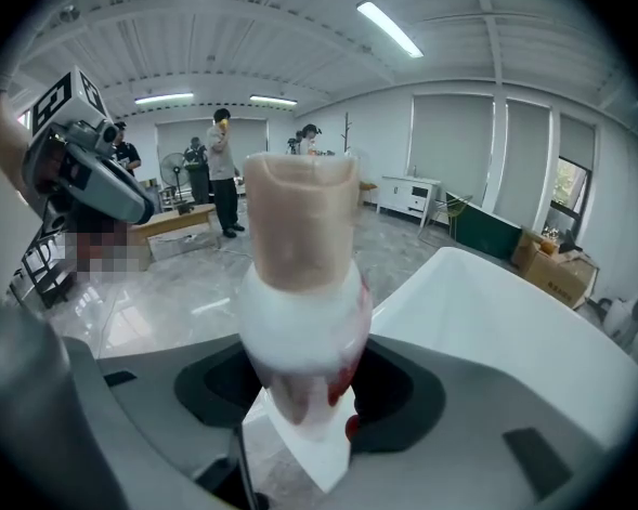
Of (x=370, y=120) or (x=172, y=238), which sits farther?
(x=370, y=120)

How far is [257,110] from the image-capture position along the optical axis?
3.885 metres

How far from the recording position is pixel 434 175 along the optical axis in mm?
2714

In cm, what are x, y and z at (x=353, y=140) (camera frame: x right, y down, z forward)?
(90.8, -289.8, 359.4)

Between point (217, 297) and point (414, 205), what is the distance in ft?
10.590

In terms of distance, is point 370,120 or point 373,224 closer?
point 373,224

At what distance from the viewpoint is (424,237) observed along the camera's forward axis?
2.269 m

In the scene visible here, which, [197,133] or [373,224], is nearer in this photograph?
[373,224]

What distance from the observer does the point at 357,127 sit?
3379 mm

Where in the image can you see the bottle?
(299, 284)

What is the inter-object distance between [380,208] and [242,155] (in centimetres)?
447.3

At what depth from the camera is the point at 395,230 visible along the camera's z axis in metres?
2.489

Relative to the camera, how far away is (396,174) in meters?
3.209

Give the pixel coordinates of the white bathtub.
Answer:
[484,304]

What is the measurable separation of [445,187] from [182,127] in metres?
6.765

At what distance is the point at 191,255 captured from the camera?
154.9 centimetres

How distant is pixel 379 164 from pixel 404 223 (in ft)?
5.371

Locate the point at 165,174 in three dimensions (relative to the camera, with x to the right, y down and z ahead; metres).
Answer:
(-3.385, -1.762, 2.528)

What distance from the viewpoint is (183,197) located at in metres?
3.729
